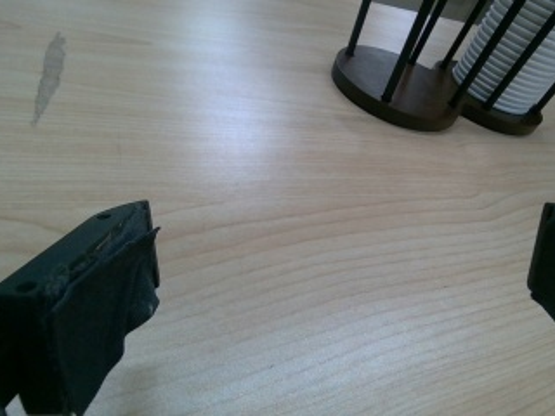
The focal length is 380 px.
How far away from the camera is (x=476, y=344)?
0.152m

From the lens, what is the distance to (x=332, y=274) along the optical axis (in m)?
0.160

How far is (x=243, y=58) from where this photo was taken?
0.277 meters

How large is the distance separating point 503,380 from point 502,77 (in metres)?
0.240

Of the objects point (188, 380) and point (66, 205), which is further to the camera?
point (66, 205)

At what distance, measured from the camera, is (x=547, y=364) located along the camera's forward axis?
153 millimetres

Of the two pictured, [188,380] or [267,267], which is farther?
[267,267]

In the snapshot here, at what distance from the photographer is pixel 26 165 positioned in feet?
0.531

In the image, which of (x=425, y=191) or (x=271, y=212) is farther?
(x=425, y=191)

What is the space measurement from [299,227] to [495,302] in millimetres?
99

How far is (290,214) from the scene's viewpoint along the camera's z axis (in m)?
0.179

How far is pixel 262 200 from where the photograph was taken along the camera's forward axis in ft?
0.594

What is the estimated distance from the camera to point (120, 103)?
0.206 meters

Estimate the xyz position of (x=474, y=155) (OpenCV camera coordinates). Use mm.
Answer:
(143, -39, 264)

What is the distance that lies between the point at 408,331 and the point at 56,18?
0.277 meters

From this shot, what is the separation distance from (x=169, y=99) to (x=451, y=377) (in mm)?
196

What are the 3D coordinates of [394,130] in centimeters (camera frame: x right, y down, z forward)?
(8.2, -5.4, 25.9)
